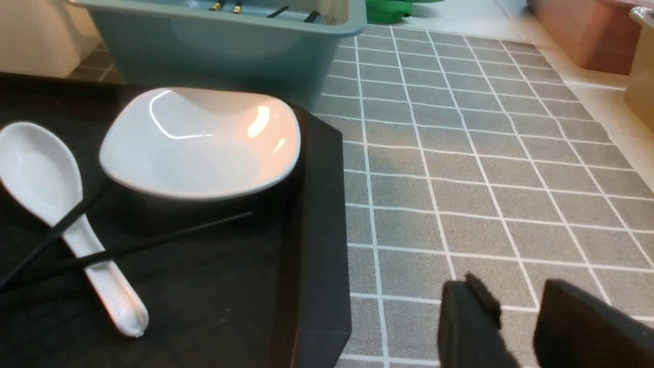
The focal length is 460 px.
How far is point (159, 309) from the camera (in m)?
0.25
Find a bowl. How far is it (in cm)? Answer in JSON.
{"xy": [201, 144], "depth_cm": 36.0}
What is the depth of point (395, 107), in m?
0.47
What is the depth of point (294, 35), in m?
0.35
